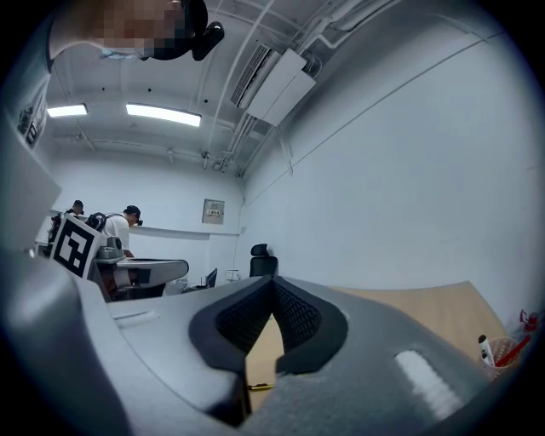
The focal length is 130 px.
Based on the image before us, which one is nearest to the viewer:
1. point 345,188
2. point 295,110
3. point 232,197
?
point 345,188

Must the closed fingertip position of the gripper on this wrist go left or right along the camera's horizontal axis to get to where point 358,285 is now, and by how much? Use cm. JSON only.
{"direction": "right", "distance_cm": 60.4}

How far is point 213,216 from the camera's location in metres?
2.488

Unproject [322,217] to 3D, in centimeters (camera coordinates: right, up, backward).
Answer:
(43.5, -1.5, -111.6)

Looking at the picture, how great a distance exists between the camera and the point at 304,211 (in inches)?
51.67

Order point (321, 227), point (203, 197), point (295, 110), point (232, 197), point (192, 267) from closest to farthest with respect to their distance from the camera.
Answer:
point (321, 227), point (295, 110), point (192, 267), point (203, 197), point (232, 197)

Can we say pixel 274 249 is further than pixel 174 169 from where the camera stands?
No

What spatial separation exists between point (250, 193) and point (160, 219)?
1837 millimetres

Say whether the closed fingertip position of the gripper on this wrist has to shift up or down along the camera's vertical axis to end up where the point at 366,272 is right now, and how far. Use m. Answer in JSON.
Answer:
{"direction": "down", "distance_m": 0.335}

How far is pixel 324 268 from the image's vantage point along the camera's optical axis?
1.021 m

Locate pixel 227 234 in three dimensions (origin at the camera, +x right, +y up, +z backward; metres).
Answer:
(-0.951, -0.387, -2.570)

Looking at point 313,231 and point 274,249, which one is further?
point 274,249

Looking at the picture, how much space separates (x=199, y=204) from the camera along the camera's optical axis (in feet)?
7.874

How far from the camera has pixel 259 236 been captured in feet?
6.791

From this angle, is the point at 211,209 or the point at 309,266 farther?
the point at 211,209

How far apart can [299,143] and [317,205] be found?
87.8 cm

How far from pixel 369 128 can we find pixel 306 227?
1040 millimetres

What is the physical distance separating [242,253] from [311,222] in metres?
1.818

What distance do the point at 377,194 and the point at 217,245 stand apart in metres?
2.593

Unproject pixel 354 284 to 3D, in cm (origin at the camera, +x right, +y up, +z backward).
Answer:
(58.2, -49.7, -77.6)

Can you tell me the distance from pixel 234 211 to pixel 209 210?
53.9cm

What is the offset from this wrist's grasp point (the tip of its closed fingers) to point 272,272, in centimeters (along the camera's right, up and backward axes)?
(-1.5, -66.9, -147.1)

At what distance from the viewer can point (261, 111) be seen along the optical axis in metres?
1.395

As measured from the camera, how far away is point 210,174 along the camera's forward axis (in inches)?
103.62

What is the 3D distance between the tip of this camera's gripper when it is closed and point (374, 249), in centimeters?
92.0

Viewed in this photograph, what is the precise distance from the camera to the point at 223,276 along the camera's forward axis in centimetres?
233.0

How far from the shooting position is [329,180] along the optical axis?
108.5 centimetres
